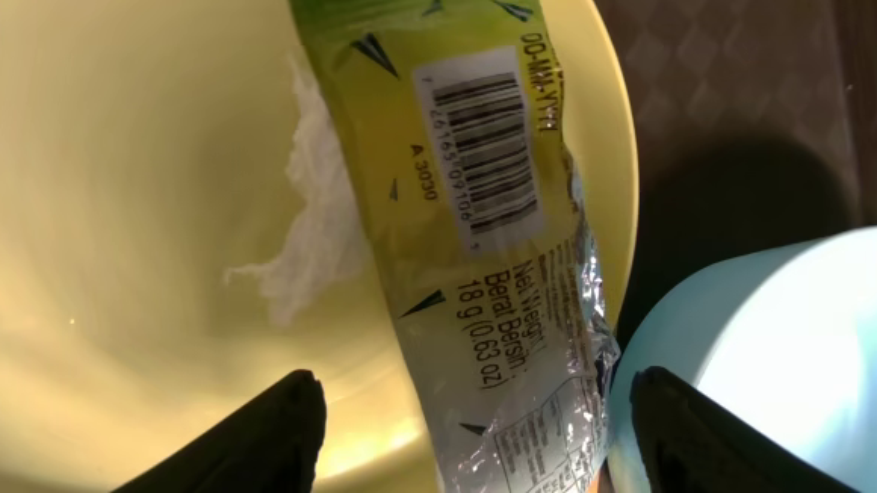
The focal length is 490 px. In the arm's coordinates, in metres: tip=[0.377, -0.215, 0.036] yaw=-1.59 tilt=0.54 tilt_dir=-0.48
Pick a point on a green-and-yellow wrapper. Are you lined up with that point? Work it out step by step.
Green-and-yellow wrapper: pixel (486, 236)
Going straight down, the gripper lands at: (469, 395)
Offset right in the image ≈ -0.001 m
Offset up in the image ≈ 0.031 m
Image right, in the arm's axes = (cos(yaw), sin(yaw)) = (cos(-1.59), sin(-1.59)) = (-0.019, -1.000)
Image up, in the arm's axes = (-sin(yaw), cos(yaw)) = (1.000, -0.019)
Move = offset right · image right + offset up · image up = -0.001 · (-0.019, -1.000) + 0.031 · (1.000, -0.019) = (0.031, 0.000) m
New position = tip + move = (0.377, -0.215) + (0.031, 0.000) = (0.408, -0.215) m
Distance to move = √(0.031² + 0.000²) = 0.031 m
Lined up (within 0.02 m)? 0.031 ≥ 0.02, so no
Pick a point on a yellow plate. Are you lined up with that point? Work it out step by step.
Yellow plate: pixel (123, 207)
Going straight down, the gripper lands at: (469, 395)
Offset right in the image ≈ -0.075 m
Offset up in the image ≈ 0.037 m
Image right, in the arm's axes = (cos(yaw), sin(yaw)) = (cos(-1.59), sin(-1.59)) = (-0.019, -1.000)
Image up, in the arm's axes = (-sin(yaw), cos(yaw)) = (1.000, -0.019)
Move = offset right · image right + offset up · image up = -0.075 · (-0.019, -1.000) + 0.037 · (1.000, -0.019) = (0.038, 0.074) m
New position = tip + move = (0.377, -0.215) + (0.038, 0.074) = (0.415, -0.141) m
Distance to move = √(0.038² + 0.074²) = 0.083 m
Lined up (within 0.02 m)? 0.083 ≥ 0.02, so no
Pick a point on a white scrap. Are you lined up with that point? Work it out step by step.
White scrap: pixel (313, 236)
Going straight down, the gripper lands at: (469, 395)
Offset right in the image ≈ -0.032 m
Offset up in the image ≈ 0.030 m
Image right, in the arm's axes = (cos(yaw), sin(yaw)) = (cos(-1.59), sin(-1.59)) = (-0.019, -1.000)
Image up, in the arm's axes = (-sin(yaw), cos(yaw)) = (1.000, -0.019)
Move = offset right · image right + offset up · image up = -0.032 · (-0.019, -1.000) + 0.030 · (1.000, -0.019) = (0.031, 0.031) m
New position = tip + move = (0.377, -0.215) + (0.031, 0.031) = (0.408, -0.184) m
Distance to move = √(0.031² + 0.031²) = 0.044 m
Lined up (within 0.02 m)? 0.044 ≥ 0.02, so no
